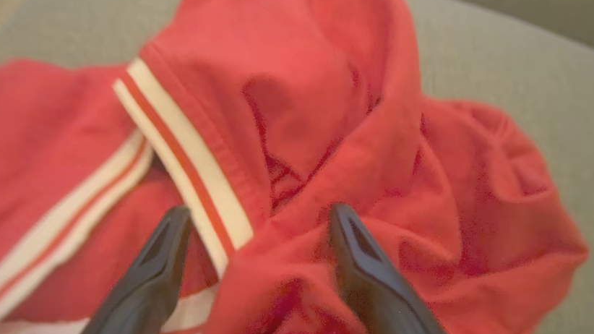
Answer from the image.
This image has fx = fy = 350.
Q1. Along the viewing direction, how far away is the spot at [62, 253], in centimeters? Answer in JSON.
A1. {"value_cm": 8.5}

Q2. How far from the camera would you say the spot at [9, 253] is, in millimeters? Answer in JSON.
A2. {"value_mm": 82}

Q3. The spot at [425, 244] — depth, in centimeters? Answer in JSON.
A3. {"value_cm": 11.0}

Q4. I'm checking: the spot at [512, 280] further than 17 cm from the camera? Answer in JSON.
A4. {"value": false}

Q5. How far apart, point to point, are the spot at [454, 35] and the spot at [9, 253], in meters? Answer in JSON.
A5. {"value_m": 0.240}

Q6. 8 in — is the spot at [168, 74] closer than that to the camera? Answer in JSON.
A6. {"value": true}

